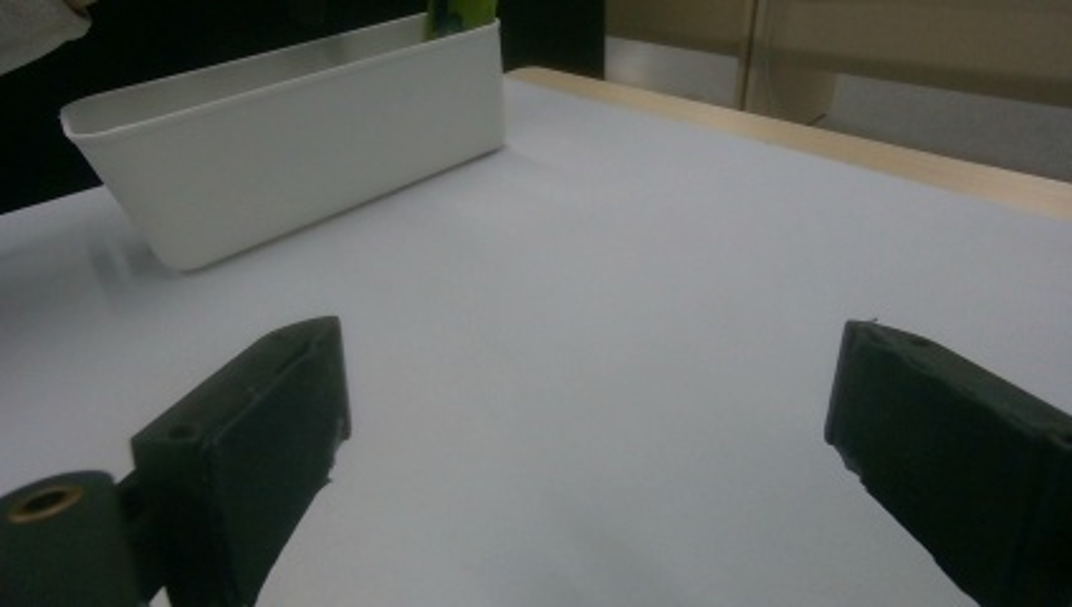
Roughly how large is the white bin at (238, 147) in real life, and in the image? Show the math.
Actual size: about 25.6 cm
Edges: (113, 189), (500, 92)
Size in the image = sqrt((500 - 113)^2 + (189 - 92)^2) = 399 px
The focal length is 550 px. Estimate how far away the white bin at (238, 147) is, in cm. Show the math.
Depth = focal length * actual size / size in the image = 550 * 25.6 / 399 = 35.3 cm
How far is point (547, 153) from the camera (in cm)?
43.8
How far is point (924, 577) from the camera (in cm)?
16.7
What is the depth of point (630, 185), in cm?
38.2
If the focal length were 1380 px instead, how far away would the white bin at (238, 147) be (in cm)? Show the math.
Depth = focal length * actual size / size in the image = 1380 * 25.6 / 399 = 88.5 cm
